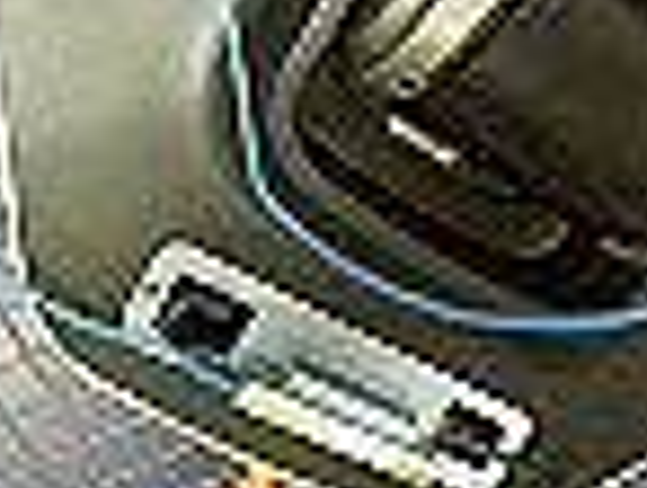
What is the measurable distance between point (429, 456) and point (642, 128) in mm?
183

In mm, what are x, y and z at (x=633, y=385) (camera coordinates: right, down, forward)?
(172, 79, 438)

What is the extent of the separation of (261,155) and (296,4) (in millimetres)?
64

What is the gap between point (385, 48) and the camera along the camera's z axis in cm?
29.7

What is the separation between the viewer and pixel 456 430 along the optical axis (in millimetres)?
414

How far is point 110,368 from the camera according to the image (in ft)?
1.161

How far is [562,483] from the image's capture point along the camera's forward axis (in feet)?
1.440

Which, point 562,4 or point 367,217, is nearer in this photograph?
point 562,4

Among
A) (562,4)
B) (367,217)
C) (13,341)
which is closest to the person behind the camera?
(562,4)

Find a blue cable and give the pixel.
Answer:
(314,235)

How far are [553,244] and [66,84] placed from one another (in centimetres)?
26.6

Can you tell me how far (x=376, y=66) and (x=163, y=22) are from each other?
94mm

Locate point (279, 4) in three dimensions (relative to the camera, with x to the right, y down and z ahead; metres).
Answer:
(-0.018, -0.096, 0.334)

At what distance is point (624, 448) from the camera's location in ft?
1.466

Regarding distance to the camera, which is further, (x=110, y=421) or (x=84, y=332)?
(x=110, y=421)

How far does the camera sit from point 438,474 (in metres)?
0.412

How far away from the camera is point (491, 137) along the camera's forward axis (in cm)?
31.2

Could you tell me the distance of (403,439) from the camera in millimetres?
373
